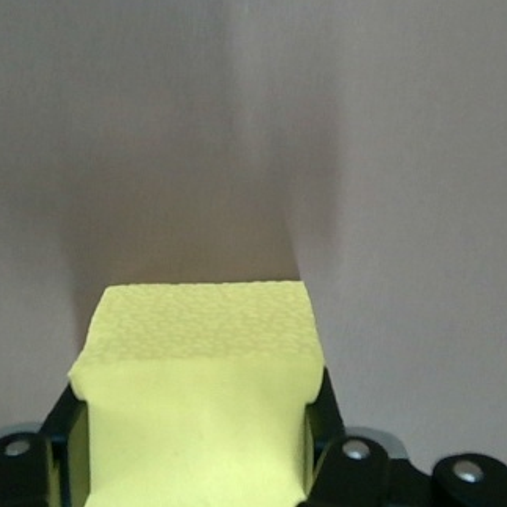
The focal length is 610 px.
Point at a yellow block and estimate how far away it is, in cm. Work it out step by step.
Position in the image: (198, 377)
Opposite edges: (90, 420), (303, 420)
Size in pixels = 303 - 90 = 213 px
True size: about 4.6 cm
Depth = focal length * true size / size in pixels = 610 * 4.6 / 213 = 13.2 cm
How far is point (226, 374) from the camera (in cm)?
12.8
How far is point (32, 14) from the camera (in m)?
0.174
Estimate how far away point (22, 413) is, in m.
0.189
